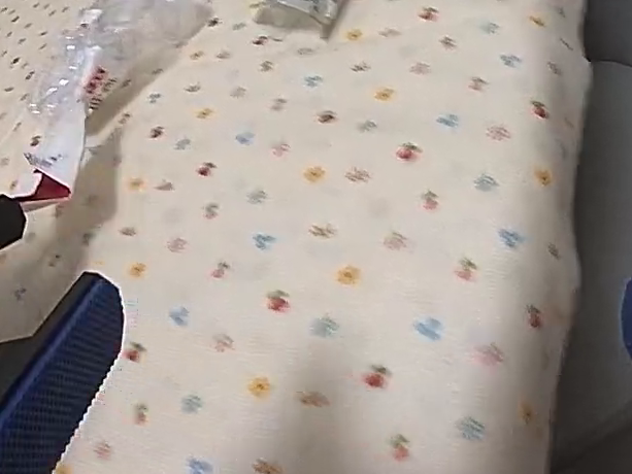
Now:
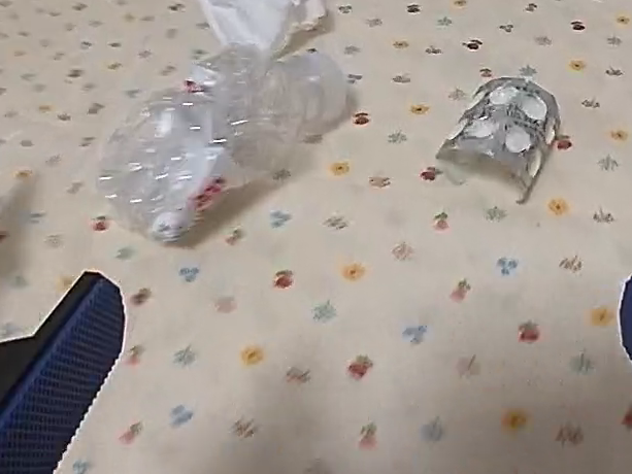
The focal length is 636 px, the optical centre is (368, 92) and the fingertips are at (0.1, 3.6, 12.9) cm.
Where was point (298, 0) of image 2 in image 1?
out of view
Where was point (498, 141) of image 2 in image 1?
out of view
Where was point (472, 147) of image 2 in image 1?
[277, 4]
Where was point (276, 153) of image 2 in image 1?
[150, 55]
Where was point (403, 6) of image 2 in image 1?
out of view
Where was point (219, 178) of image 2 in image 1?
[99, 71]
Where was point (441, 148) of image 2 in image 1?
[261, 14]
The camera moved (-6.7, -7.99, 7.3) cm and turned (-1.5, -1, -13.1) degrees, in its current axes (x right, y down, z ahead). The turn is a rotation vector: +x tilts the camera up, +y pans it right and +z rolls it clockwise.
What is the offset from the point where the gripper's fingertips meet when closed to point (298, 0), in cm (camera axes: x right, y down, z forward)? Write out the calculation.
In image 1: out of view, so can't triangulate
Depth ≈ 31.8 cm
Right of the camera = (x - centre x) * depth / focal length = (298 - 368) * 31.8 / 636 = -3.5 cm
Down from the camera = (y - centre y) * depth / focal length = (0 - 92) * 31.8 / 636 = -4.6 cm
From the fingertips = (right, down, depth) - fingertips = (-3.5, -4.6, 31.8) - (0.1, 3.6, 12.9) = (-3.6, -8.2, 18.9) cm
Between the fingers? no
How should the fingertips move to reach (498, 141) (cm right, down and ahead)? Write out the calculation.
In image 1: out of view, so can't triangulate
Depth ≈ 23.1 cm
Right of the camera = (x - centre x) * depth / focal length = (498 - 368) * 23.1 / 636 = 4.7 cm
Down from the camera = (y - centre y) * depth / focal length = (141 - 92) * 23.1 / 636 = 1.8 cm
From the fingertips = (right, down, depth) - fingertips = (4.7, 1.8, 23.1) - (0.1, 3.6, 12.9) = (4.6, -1.8, 10.2) cm
Between the fingers? no
